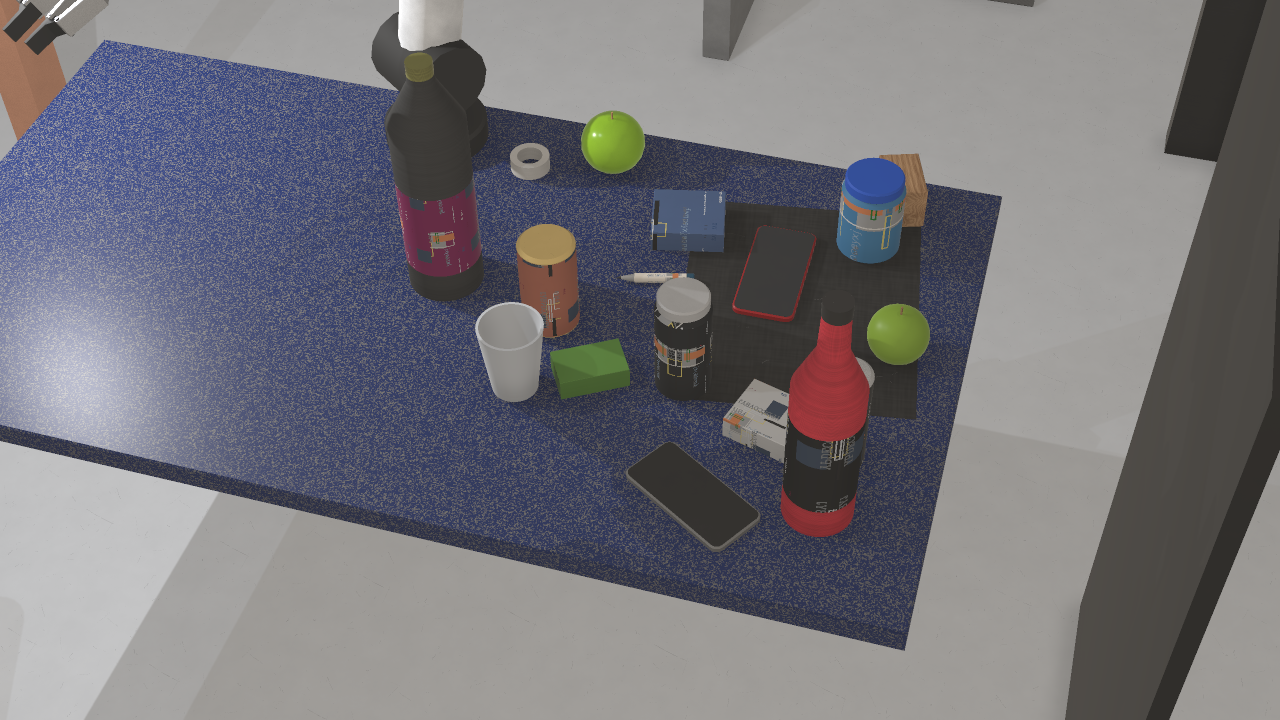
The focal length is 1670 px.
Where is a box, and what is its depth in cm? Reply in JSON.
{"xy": [688, 220], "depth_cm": 199.6}
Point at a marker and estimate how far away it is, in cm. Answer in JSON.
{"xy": [654, 277], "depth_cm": 195.7}
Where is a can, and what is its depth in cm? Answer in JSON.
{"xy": [549, 276], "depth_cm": 183.1}
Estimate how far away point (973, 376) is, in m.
2.939
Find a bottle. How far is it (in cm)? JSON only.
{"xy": [434, 185], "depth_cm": 182.1}
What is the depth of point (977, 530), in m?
2.706
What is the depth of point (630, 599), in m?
2.621
